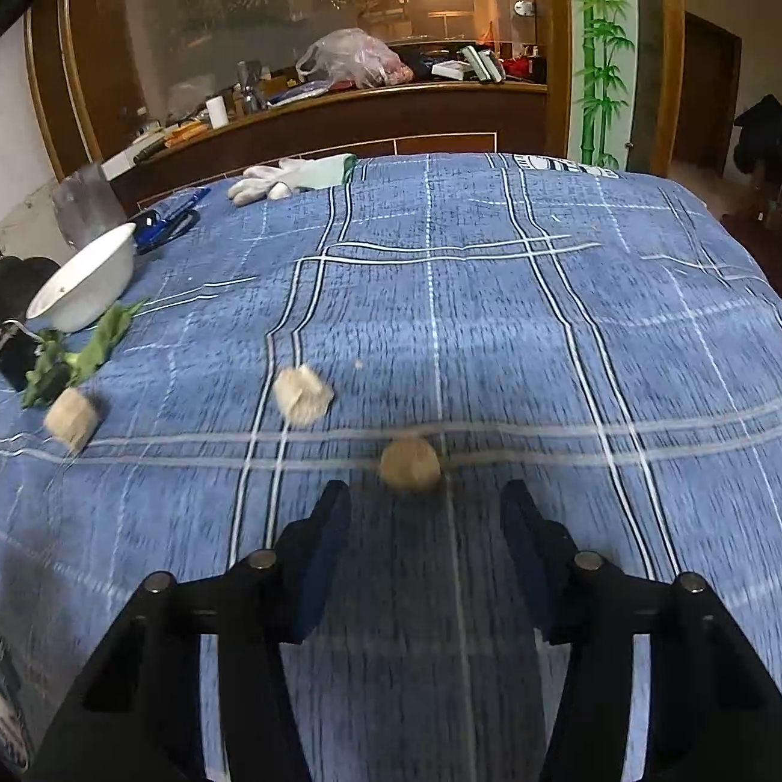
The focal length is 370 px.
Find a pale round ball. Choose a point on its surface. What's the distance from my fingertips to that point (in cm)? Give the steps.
Where the fingertips would meet: at (425, 499), depth ≈ 12.9 cm
Pale round ball: at (409, 462), depth ≈ 13.2 cm
Forward = object depth − fingertip depth = 13.2 − 12.9 = 0.3 cm
Right of the fingertips ≈ -0.6 cm
Down from the fingertips ≈ -1.3 cm
Total distance = √(forward² + right² + down²) = √(0.3² + (-0.6)² + (-1.3)²) = 1.5 cm
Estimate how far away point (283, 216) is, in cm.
29.9
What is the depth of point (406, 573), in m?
0.12
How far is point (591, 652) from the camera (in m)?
0.04
